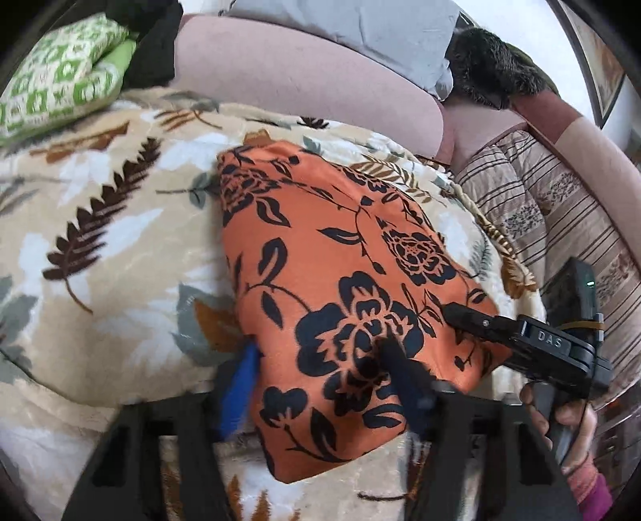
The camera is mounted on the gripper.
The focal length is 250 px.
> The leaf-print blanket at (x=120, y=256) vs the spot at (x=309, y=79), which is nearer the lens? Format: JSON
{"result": "leaf-print blanket at (x=120, y=256)"}
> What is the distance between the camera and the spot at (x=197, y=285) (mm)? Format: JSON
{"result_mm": 163}
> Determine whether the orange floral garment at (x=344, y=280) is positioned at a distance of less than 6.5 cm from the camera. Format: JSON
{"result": false}
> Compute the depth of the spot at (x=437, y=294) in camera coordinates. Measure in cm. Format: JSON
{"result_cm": 18.6}
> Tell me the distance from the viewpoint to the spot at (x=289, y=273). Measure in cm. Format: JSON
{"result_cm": 12.5}
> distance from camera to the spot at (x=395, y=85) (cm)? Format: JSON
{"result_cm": 40.9}
